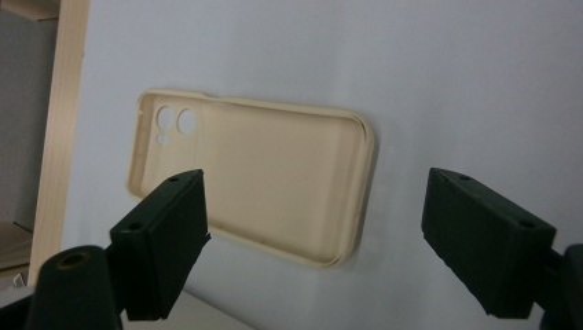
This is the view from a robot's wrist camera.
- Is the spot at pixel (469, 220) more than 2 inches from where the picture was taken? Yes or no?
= Yes
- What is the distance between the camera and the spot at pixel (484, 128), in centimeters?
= 13
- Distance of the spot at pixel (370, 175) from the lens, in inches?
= 6
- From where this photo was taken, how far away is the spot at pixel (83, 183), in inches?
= 10
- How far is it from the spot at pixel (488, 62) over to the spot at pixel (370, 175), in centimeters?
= 7
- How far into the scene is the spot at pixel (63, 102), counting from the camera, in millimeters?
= 322
